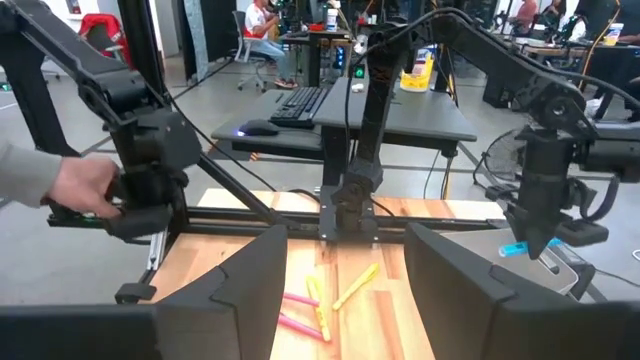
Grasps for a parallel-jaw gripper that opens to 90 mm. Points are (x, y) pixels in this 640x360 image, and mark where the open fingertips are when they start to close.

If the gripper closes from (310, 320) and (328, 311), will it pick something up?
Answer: Yes

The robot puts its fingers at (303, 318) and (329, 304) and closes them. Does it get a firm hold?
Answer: Yes

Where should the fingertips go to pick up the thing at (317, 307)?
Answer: [[308, 320], [327, 308]]

